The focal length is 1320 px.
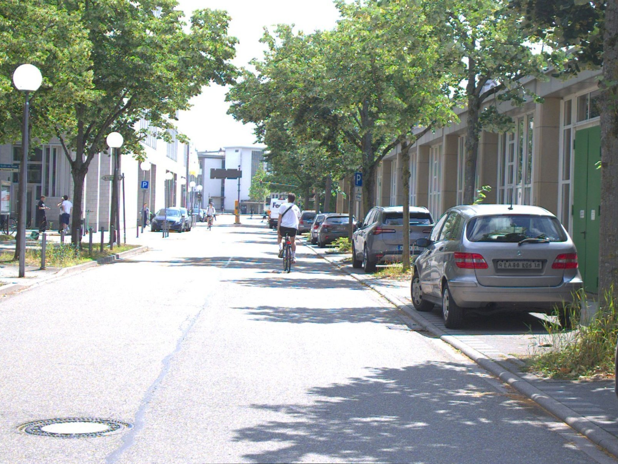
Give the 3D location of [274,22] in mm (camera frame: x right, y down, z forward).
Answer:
(-1059, -6452, 41031)

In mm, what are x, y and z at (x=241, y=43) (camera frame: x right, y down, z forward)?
(-2031, -5681, 40085)

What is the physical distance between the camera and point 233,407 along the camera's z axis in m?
9.92

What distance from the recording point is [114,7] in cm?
3642

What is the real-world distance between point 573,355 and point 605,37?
3.86 metres

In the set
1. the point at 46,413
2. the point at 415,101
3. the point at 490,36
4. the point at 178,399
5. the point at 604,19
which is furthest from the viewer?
the point at 415,101

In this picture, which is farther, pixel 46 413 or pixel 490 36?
pixel 490 36

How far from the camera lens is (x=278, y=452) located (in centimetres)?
811

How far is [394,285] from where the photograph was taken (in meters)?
26.0

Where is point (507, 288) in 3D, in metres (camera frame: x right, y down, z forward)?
(2.52, 0.71, 16.80)

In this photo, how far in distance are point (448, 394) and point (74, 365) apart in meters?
3.52

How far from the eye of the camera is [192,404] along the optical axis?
9888 mm

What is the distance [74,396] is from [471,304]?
25.6ft

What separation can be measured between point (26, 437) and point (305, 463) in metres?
1.90

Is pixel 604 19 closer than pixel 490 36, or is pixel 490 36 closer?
pixel 604 19

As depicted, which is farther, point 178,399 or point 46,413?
point 178,399

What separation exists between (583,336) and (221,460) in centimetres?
545

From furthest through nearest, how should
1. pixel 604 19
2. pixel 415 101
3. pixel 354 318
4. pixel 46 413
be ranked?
pixel 415 101 > pixel 354 318 > pixel 604 19 > pixel 46 413

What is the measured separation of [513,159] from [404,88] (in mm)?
9966

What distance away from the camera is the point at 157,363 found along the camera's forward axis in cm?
1238

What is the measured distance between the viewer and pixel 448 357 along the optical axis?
13912 mm

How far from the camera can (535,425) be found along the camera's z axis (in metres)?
9.57

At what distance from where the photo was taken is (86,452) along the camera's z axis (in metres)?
8.00
